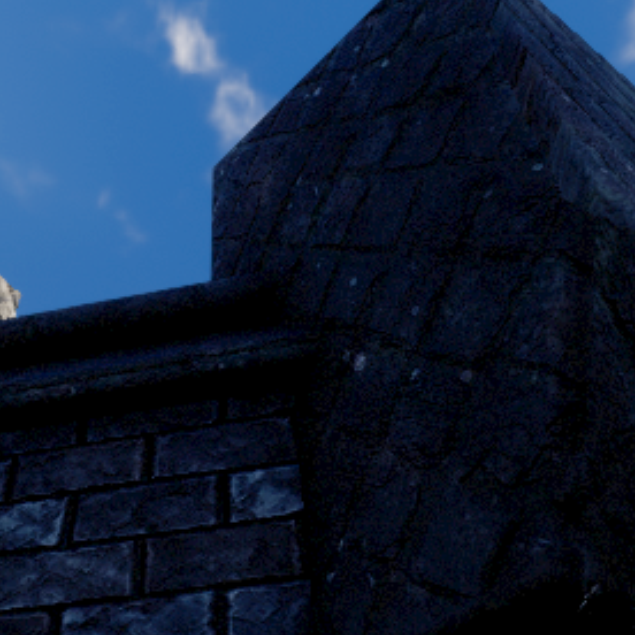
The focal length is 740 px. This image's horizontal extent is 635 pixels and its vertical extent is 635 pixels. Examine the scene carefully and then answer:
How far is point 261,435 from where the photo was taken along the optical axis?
1.77 metres

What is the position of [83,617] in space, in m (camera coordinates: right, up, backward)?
(-0.51, -0.65, -1.46)

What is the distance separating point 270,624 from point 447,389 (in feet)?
1.92

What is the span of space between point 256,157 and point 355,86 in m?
0.57

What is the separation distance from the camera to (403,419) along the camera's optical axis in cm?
145

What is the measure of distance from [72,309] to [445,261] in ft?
3.98

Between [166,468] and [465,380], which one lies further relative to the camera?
[166,468]

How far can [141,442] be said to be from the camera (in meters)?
1.80

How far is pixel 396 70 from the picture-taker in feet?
6.90

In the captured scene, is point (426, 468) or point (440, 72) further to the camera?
point (440, 72)

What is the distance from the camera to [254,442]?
1753mm

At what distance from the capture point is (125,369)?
1866 millimetres

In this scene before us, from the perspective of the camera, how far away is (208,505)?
1639mm

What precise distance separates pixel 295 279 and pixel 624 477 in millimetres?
1128

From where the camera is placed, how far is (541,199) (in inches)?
55.6

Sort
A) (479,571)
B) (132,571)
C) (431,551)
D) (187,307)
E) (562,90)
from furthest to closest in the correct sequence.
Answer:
1. (187,307)
2. (562,90)
3. (132,571)
4. (431,551)
5. (479,571)

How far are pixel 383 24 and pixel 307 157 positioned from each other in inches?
15.7

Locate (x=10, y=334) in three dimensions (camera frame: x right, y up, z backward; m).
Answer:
(-0.94, -0.06, -2.19)

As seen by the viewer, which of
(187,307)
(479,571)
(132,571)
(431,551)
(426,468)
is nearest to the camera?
(479,571)

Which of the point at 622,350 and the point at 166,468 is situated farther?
the point at 166,468

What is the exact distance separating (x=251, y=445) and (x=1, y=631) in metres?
0.71

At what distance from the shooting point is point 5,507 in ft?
5.59

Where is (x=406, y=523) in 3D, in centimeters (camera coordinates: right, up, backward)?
(16, -38, -132)
